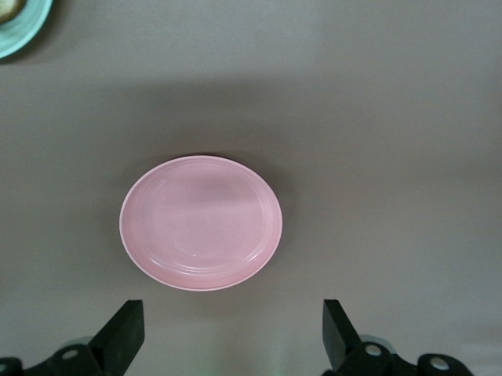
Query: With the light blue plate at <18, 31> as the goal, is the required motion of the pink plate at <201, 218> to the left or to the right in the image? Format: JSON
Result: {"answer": "left"}
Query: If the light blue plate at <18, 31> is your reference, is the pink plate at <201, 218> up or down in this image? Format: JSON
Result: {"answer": "down"}
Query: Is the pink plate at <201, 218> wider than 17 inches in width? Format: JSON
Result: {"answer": false}
